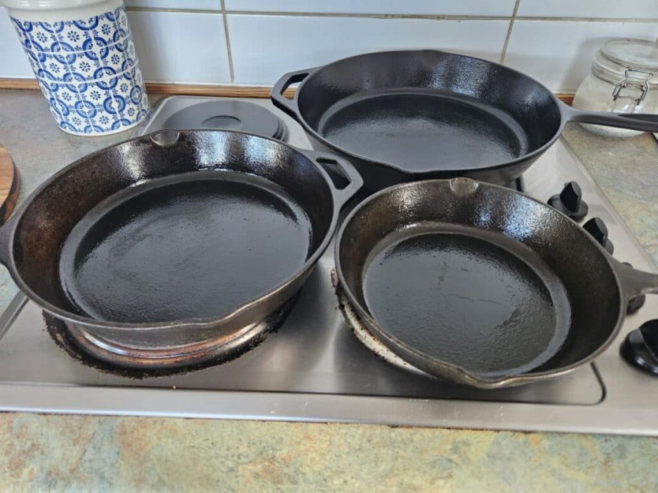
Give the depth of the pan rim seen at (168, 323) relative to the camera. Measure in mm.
472 mm
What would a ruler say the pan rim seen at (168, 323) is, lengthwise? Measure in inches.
10.0 in
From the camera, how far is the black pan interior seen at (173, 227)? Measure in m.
0.660 m
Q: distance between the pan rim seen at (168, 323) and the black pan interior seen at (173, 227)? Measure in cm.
20.8 cm
